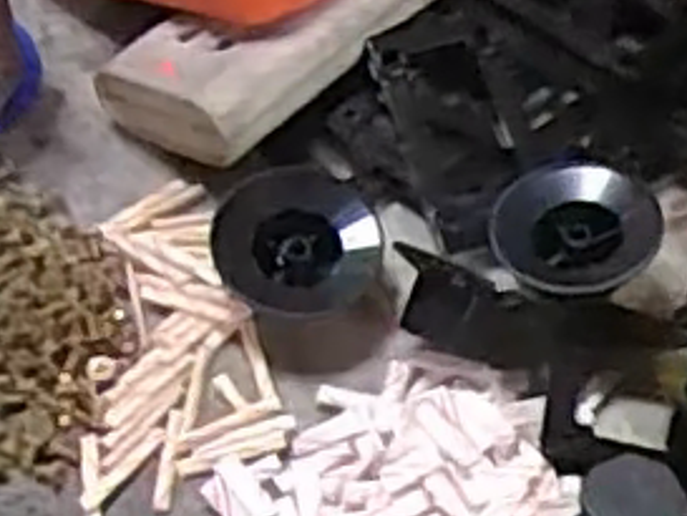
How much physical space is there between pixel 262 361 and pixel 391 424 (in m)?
0.044

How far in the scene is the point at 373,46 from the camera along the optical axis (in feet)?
1.489

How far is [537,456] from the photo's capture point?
1.261 feet

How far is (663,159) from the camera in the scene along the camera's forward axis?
0.455 m

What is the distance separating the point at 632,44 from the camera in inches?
18.47

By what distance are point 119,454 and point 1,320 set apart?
0.054 m

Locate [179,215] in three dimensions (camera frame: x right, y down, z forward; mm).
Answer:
(-49, -13, 443)

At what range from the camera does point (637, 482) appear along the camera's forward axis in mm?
370

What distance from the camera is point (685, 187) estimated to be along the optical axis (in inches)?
17.77

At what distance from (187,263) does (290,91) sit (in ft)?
0.198

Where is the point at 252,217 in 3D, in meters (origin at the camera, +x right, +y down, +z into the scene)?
(-0.026, -0.012, 0.420)

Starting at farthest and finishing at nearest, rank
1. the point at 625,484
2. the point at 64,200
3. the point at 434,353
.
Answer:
the point at 64,200, the point at 434,353, the point at 625,484

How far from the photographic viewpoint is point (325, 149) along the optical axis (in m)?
0.451

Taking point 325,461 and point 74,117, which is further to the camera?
point 74,117

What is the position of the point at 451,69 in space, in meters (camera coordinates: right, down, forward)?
(0.035, -0.061, 0.463)

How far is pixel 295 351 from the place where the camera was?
0.415m

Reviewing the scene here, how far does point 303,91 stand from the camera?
1.453 feet

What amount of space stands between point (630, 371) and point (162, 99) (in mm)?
160

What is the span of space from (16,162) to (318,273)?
0.112 m

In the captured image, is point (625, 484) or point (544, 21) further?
point (544, 21)

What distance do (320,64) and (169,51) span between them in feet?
0.155

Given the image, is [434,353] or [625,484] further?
[434,353]

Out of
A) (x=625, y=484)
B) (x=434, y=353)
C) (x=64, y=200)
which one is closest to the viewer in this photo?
(x=625, y=484)
